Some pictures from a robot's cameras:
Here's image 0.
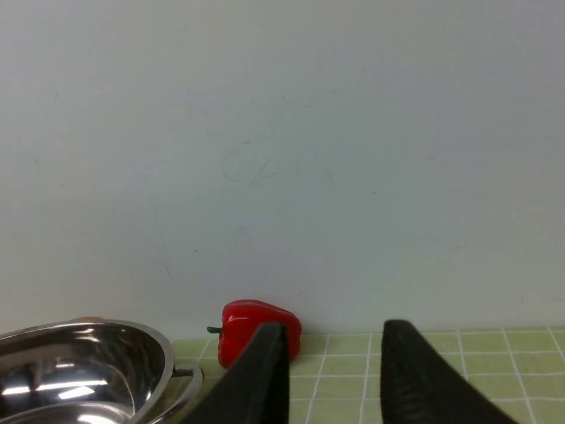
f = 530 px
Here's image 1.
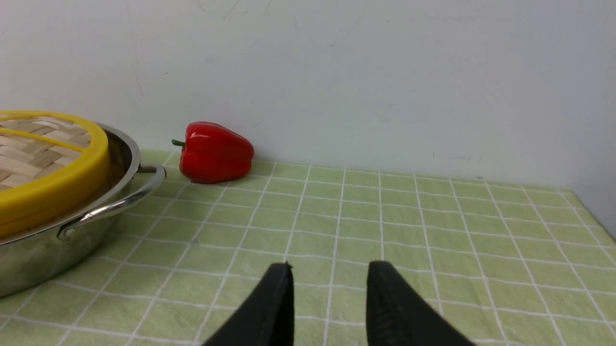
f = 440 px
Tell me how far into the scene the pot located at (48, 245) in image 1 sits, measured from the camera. 34.1 cm
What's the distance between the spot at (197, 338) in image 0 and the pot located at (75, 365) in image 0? 14.8 cm
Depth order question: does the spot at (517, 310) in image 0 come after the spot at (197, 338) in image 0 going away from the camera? no
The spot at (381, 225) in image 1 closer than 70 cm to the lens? yes
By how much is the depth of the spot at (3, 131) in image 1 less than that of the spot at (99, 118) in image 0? 21.2 cm
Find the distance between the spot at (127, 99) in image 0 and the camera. 58.8 cm
